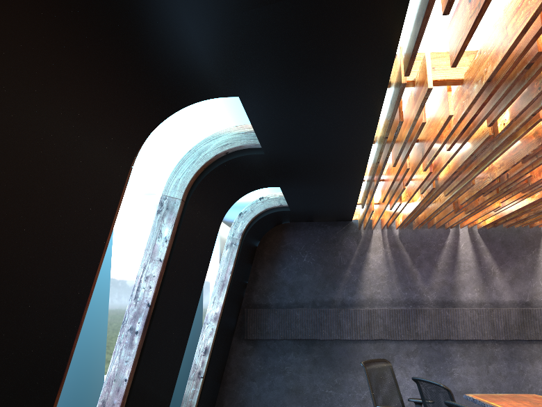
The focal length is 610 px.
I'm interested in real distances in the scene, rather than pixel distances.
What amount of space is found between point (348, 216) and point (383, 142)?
15.9ft

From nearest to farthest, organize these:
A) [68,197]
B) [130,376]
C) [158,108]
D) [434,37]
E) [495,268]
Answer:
[68,197] → [158,108] → [434,37] → [130,376] → [495,268]

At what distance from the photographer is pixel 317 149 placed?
4.92m

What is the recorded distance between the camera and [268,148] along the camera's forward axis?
4882mm

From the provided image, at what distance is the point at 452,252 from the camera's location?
9546mm

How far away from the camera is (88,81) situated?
2.71 m

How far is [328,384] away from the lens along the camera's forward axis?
371 inches

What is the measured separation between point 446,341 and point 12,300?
307 inches

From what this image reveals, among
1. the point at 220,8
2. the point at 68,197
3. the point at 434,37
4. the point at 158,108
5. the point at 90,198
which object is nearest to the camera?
the point at 220,8

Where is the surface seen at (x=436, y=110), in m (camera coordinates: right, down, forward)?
(1.10, -0.61, 4.02)

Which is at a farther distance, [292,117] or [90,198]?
[292,117]

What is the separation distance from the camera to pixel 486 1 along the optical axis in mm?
2193

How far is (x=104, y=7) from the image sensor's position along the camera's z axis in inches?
92.2

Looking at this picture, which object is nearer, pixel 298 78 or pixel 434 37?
pixel 298 78

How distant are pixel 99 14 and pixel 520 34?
172cm

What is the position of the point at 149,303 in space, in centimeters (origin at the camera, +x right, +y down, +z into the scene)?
(-95, 77, 486)

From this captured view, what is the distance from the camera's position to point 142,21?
2.55 meters

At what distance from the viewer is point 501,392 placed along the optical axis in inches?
362

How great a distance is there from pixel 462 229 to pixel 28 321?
7839 mm

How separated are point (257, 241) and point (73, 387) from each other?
4274 millimetres

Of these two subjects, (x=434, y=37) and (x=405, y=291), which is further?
(x=405, y=291)

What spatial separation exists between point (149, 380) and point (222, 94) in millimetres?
2839

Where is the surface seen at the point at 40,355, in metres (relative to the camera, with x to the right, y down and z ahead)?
(-1.14, 0.75, 3.11)
